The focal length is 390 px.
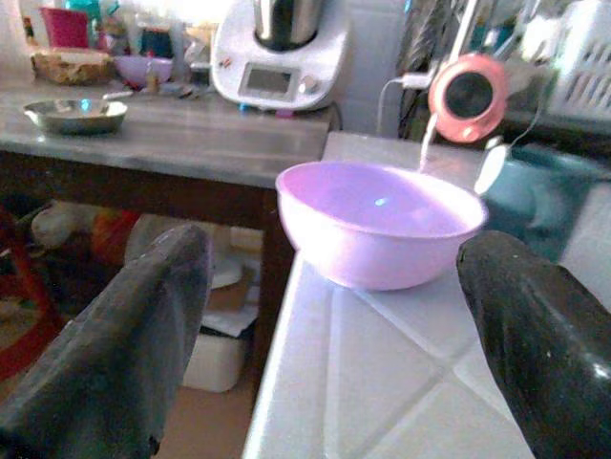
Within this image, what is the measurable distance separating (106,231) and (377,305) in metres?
1.021

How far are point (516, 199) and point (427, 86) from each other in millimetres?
594

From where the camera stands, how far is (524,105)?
737mm

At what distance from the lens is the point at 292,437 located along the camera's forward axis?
18.0 cm

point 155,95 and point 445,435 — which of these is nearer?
point 445,435

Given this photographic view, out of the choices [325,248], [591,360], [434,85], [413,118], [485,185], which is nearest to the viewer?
[591,360]

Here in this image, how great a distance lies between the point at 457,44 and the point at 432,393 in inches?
26.63

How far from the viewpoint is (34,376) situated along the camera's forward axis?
0.180 feet

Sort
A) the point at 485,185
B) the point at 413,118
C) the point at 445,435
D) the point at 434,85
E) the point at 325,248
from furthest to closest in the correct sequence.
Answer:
the point at 413,118, the point at 434,85, the point at 485,185, the point at 325,248, the point at 445,435

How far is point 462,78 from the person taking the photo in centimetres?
67.8

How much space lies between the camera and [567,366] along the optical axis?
0.061 meters

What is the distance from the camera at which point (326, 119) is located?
79.6 centimetres

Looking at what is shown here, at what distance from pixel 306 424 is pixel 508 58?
2.634 feet

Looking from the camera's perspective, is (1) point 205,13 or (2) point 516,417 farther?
(1) point 205,13

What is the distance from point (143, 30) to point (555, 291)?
3.840ft

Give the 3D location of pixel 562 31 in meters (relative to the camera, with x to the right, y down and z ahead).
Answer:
(0.466, -0.347, 0.704)

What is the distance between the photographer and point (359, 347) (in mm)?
231

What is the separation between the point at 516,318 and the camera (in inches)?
2.89

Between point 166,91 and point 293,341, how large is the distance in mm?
819

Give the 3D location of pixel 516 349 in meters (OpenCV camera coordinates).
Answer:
(0.041, 0.024, 0.074)

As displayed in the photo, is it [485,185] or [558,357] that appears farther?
[485,185]

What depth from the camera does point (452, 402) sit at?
199 millimetres

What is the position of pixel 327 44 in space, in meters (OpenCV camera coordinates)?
(0.047, -0.378, 0.823)
